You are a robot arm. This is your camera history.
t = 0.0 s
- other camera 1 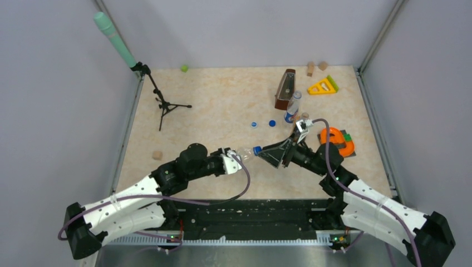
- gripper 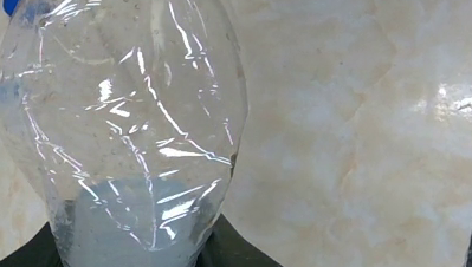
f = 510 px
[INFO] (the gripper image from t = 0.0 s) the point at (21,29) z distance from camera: 3.6 in
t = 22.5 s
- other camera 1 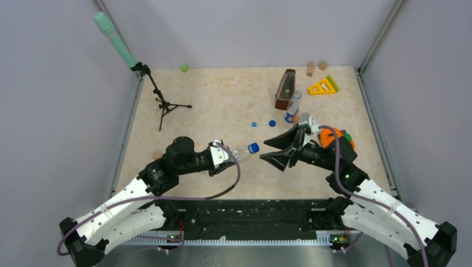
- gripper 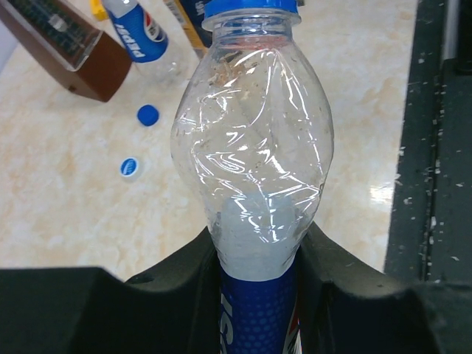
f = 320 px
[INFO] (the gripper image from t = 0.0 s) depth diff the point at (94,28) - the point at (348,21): -9.7 in
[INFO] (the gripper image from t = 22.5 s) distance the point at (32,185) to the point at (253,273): 20.0 in
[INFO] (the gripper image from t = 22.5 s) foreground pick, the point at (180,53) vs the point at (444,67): The point at (444,67)
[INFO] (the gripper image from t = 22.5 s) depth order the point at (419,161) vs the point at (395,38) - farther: The point at (395,38)
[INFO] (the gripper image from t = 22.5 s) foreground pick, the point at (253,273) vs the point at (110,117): The point at (253,273)
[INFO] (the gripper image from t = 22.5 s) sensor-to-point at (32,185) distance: 19.6 in
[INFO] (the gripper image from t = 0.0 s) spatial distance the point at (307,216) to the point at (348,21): 4.8 in
